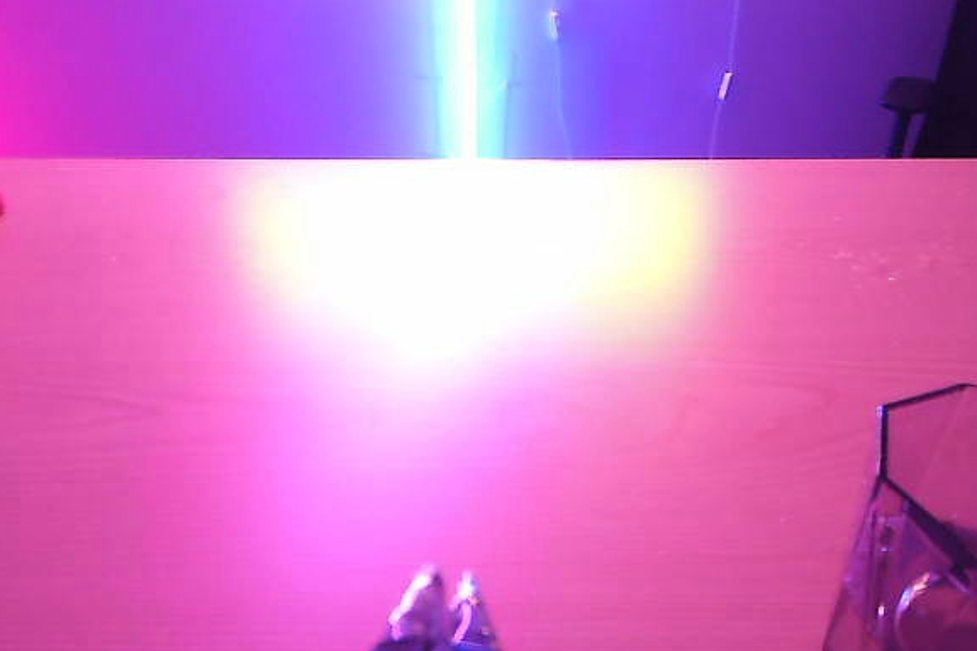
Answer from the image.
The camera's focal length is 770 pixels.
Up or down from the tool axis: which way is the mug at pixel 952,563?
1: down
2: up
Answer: 1: down
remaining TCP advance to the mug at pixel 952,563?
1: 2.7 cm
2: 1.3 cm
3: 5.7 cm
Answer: 3: 5.7 cm
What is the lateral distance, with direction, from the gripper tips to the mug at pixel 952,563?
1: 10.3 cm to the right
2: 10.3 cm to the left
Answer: 1: 10.3 cm to the right
